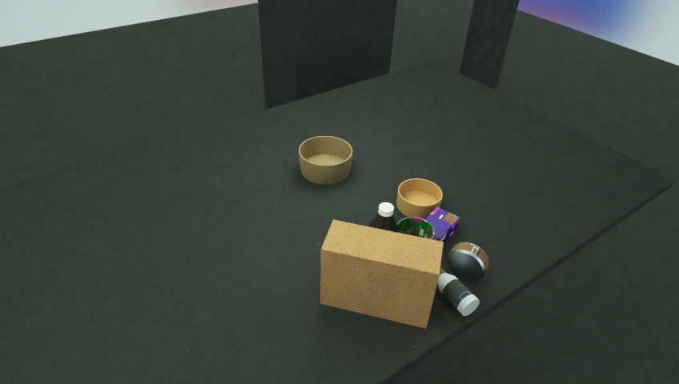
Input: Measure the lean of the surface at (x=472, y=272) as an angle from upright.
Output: 0°
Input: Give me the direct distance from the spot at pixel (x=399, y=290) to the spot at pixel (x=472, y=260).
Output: 202 millimeters
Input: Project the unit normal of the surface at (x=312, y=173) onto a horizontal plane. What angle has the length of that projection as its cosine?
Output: 4°
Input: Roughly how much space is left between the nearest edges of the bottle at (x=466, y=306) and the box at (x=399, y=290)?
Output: 15 millimeters
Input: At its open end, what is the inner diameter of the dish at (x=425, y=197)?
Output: 108 millimeters
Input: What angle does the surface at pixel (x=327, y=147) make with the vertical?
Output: 4°
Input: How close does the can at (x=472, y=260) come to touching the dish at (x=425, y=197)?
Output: 153 millimeters
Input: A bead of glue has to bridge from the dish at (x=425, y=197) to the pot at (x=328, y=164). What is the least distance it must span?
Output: 157 millimeters
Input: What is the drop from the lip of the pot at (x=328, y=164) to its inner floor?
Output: 60 millimeters
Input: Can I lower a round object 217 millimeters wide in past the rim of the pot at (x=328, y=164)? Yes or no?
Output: no
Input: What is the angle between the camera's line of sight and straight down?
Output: 51°
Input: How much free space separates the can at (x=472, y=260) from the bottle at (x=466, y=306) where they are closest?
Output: 20 millimeters
